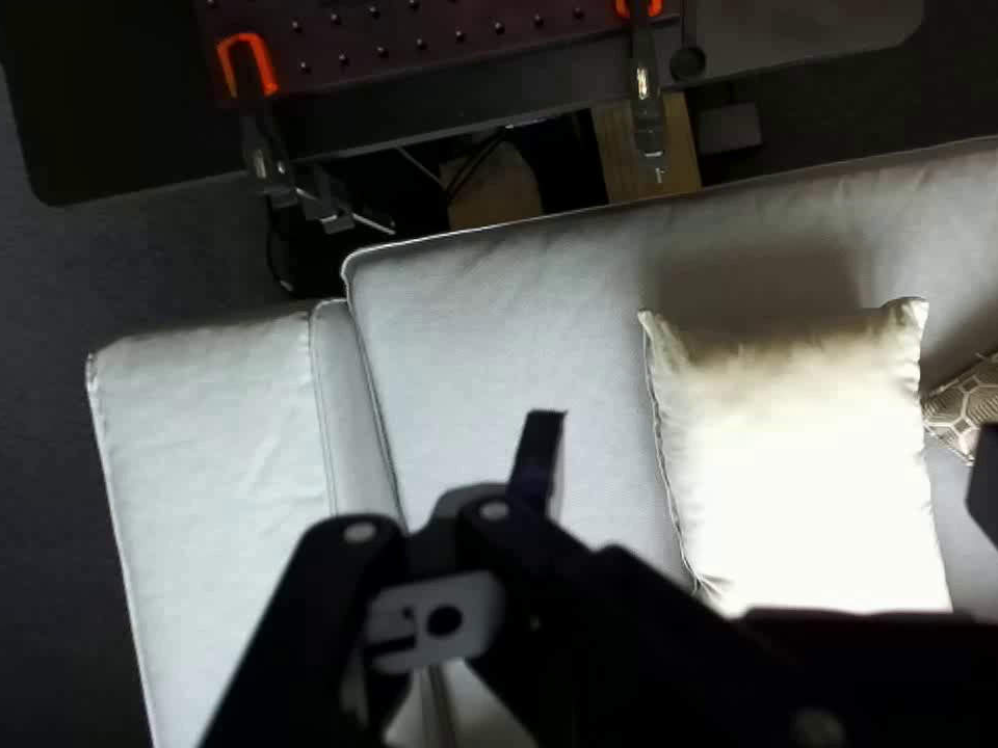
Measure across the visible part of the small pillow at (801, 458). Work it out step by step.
Actual span ≈ 24.7 cm
Edges: (661, 469), (924, 450)
Span in pixels = √((924 − 661)² + (469 − 450)²) = 264 px
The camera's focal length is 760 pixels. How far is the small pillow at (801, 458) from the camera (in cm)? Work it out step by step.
Distance = focal length × actual span / span in pixels = 760 × 24.7 / 264 = 71.1 cm
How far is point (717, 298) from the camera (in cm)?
82.2
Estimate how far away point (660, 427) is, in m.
0.742
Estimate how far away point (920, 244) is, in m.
0.801
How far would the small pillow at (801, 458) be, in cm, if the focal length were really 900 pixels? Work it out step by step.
Distance = focal length × actual span / span in pixels = 900 × 24.7 / 264 = 84.2 cm
